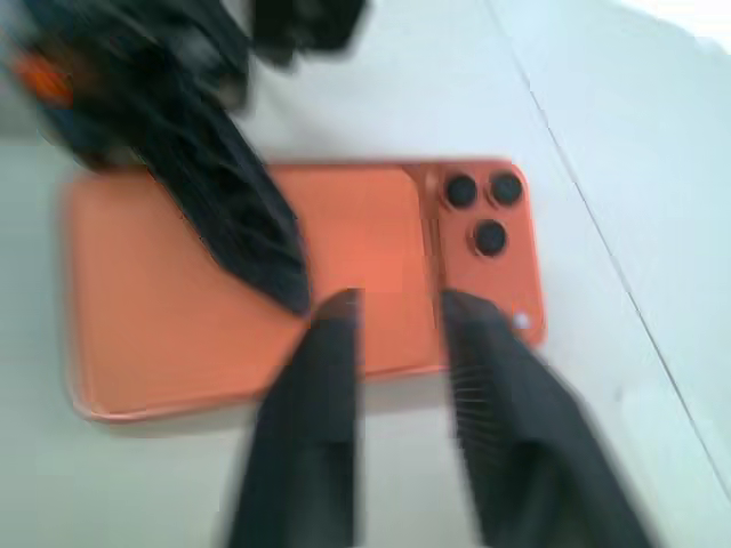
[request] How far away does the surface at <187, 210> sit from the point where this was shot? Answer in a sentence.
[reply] The camera's distance to the surface at <187, 210> comes out to 5.6 inches.
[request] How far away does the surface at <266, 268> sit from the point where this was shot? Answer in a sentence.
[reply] The camera's distance to the surface at <266, 268> comes out to 5.7 inches.
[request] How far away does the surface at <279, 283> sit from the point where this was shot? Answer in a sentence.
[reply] The camera's distance to the surface at <279, 283> comes out to 5.8 inches.
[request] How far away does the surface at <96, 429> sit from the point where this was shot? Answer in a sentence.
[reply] The camera's distance to the surface at <96, 429> comes out to 5.7 inches.
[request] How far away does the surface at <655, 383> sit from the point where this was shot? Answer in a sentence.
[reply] The camera's distance to the surface at <655, 383> comes out to 9.6 inches.
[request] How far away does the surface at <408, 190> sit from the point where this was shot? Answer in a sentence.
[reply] The camera's distance to the surface at <408, 190> comes out to 7.3 inches.
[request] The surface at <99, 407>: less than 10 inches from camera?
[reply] yep
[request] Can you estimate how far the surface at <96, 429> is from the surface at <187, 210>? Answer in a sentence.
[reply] Between the surface at <187, 210> and the surface at <96, 429>, the distance is 3.0 inches.
